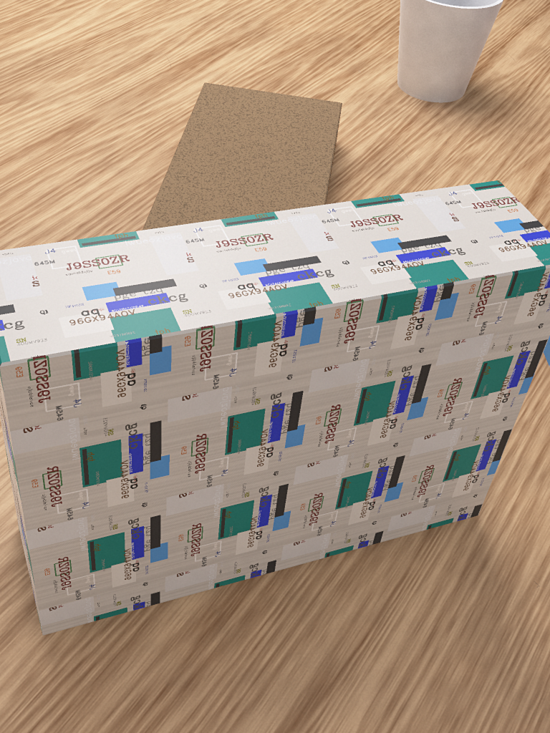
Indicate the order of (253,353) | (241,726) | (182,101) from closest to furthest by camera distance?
(253,353), (241,726), (182,101)

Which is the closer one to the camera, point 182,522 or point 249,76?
point 182,522

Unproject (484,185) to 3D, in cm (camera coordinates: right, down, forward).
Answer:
(8.5, -7.3, 37.0)

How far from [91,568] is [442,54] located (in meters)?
0.528

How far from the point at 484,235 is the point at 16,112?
456mm

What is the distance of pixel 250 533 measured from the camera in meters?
0.380

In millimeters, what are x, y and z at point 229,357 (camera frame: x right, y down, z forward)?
(-15, -3, 304)

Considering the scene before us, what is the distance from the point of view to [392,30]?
0.852 meters

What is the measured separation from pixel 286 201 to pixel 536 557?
264 millimetres

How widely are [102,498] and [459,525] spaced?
0.615 ft

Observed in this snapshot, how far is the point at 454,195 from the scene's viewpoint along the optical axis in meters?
0.362

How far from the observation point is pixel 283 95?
0.669 m

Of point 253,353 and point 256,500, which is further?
point 256,500

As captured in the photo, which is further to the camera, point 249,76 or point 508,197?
point 249,76

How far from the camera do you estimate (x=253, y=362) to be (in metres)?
0.310

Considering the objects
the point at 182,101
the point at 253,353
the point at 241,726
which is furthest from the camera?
the point at 182,101

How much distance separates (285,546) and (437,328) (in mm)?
125

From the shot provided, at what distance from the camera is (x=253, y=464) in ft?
1.145

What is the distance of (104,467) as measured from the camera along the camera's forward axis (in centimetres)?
31.9

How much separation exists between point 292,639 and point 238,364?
14.1 cm

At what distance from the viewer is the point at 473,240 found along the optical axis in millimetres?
340

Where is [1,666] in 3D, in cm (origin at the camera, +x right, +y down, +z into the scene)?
(-11.0, 12.0, 36.5)

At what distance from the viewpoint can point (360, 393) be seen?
34.3 centimetres
